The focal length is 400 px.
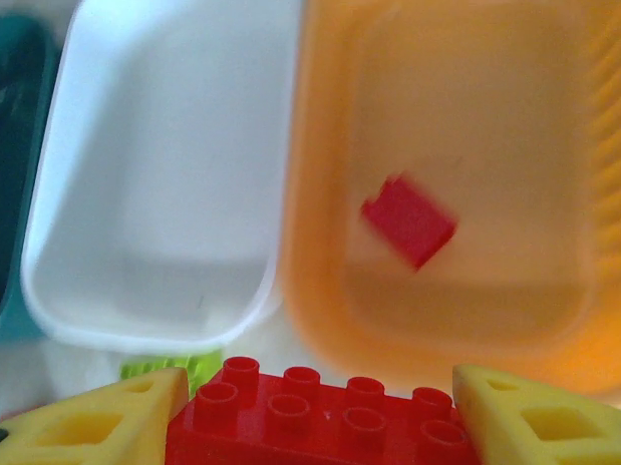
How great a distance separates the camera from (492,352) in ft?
0.67

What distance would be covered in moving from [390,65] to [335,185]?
0.09 metres

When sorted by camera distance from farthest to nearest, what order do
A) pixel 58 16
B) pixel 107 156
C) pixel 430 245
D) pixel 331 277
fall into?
pixel 58 16, pixel 107 156, pixel 331 277, pixel 430 245

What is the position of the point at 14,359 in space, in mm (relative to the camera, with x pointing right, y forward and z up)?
(-229, 298, -98)

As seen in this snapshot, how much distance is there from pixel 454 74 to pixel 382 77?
44 millimetres

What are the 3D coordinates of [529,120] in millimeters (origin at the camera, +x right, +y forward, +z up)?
(126, 226, 64)

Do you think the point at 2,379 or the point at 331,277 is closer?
the point at 331,277

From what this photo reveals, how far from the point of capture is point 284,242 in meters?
0.18

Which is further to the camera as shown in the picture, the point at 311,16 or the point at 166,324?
the point at 166,324

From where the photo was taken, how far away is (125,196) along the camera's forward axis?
292 millimetres

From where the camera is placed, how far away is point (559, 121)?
22.2cm

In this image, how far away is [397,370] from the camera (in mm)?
176

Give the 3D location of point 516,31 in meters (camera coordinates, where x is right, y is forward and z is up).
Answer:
(0.124, 0.239, 0.122)

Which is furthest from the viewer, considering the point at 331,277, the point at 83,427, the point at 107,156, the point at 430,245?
the point at 107,156

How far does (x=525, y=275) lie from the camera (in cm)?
21.0

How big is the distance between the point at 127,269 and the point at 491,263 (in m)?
0.24

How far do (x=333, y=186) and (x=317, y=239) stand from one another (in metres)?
0.04

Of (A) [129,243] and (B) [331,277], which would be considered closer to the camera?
(B) [331,277]

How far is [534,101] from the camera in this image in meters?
0.23

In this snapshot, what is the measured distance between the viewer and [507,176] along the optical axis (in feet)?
0.73

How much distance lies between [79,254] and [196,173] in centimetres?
9.4

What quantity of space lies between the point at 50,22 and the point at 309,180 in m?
0.34

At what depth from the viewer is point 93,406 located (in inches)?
2.48
